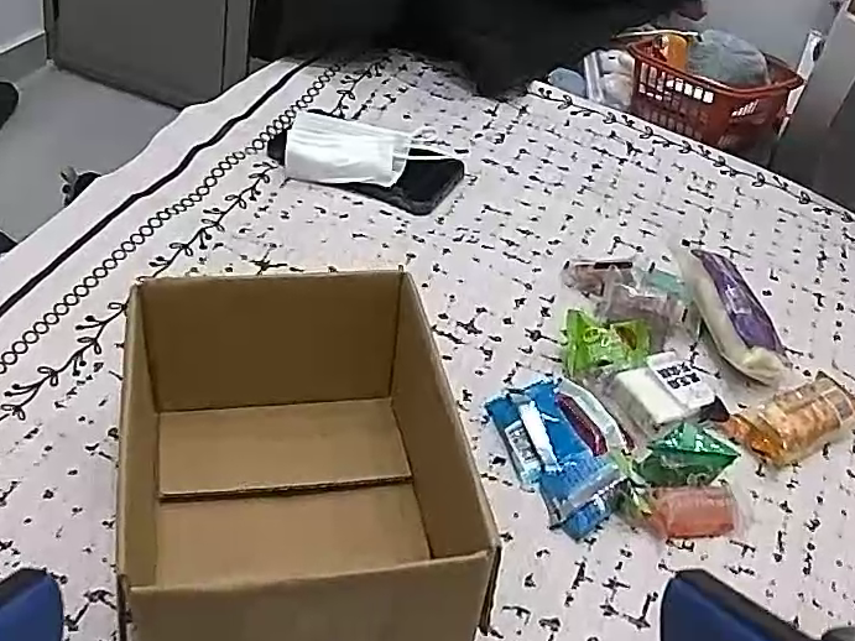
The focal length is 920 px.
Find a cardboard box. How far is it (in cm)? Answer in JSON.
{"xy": [303, 522], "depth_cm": 49.9}
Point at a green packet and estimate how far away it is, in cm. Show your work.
Pixel: (593, 343)
Edge pixels: (560, 340), (646, 356)
Apparent size = sqrt((646 - 560)^2 + (356 - 340)^2) = 87 px
True size: about 6.0 cm
Depth = focal length * true size / apparent size = 920 * 6.0 / 87 = 63.4 cm
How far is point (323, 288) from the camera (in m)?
0.518
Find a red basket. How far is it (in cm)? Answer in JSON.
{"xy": [717, 114], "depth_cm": 83.4}
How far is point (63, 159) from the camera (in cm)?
159.7
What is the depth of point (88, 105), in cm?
174.5
